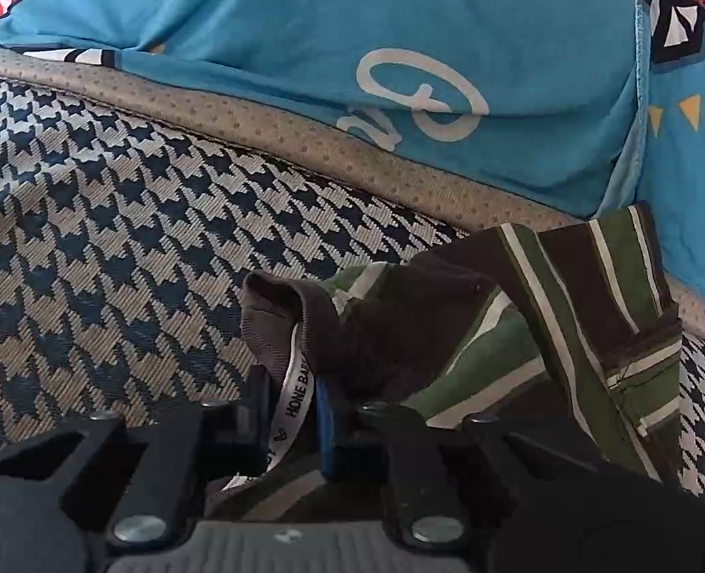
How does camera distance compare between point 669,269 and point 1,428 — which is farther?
point 669,269

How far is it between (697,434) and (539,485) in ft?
0.739

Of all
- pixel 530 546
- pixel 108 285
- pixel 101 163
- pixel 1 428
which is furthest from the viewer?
pixel 101 163

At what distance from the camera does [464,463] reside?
0.271ft

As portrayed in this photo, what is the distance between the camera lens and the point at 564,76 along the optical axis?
251 mm

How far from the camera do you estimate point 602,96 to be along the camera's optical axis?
0.251 meters

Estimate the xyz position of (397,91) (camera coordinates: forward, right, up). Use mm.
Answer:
(270, 27, 109)

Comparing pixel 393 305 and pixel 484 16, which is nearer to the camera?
pixel 393 305

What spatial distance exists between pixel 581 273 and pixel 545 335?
0.063m

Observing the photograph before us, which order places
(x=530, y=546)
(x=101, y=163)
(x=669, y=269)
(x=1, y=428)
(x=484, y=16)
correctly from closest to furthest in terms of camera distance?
(x=530, y=546) < (x=1, y=428) < (x=101, y=163) < (x=484, y=16) < (x=669, y=269)

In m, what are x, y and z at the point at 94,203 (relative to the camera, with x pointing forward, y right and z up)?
(0.205, -0.115, 0.037)

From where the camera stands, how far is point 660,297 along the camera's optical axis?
260 millimetres

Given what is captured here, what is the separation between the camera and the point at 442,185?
0.888 ft

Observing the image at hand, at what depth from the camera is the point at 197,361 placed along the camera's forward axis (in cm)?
17.3

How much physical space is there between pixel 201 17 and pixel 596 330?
27.9cm

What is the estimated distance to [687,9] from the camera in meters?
0.230

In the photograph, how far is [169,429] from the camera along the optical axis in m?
0.081

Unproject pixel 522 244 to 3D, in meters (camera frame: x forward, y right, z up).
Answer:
(0.237, 0.084, 0.019)

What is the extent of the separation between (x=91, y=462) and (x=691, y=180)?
0.332m

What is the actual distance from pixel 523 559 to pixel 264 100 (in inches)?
10.34

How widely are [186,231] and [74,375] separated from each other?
0.271 ft

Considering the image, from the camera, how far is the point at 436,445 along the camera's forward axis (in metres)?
0.083
